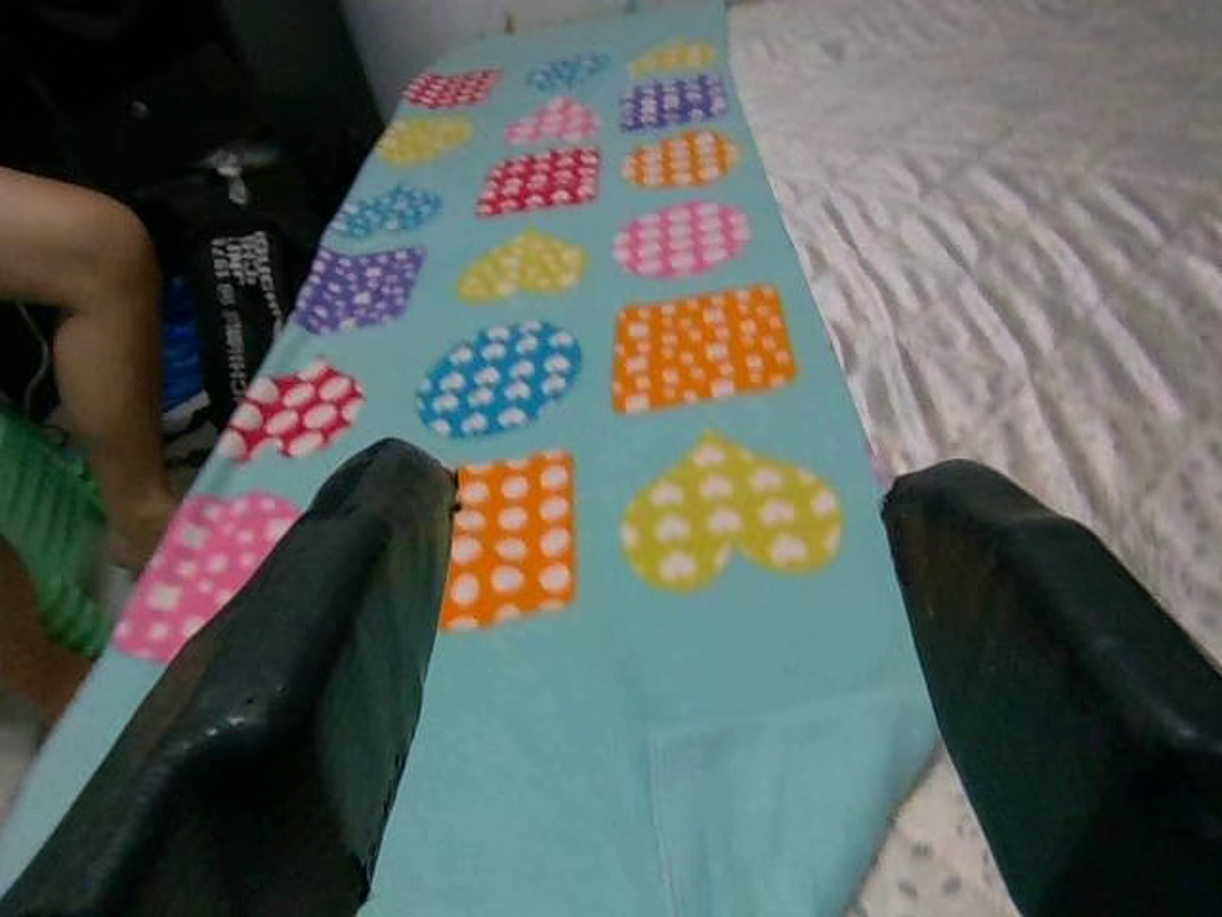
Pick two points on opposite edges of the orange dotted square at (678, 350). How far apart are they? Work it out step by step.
True size ≈ 13.4 cm
Opposite edges: (616, 361), (788, 333)
Apparent size = sqrt((788 - 616)^2 + (361 - 333)^2) = 174 px
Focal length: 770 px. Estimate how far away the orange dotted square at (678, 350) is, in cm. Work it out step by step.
Distance from the camera = focal length * true size / apparent size = 770 * 13.4 / 174 = 59.3 cm
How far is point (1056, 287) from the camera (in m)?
0.577
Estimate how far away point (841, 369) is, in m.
0.555
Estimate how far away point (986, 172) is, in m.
0.721
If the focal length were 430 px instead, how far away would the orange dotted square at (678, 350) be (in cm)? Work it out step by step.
Distance from the camera = focal length * true size / apparent size = 430 * 13.4 / 174 = 33.1 cm
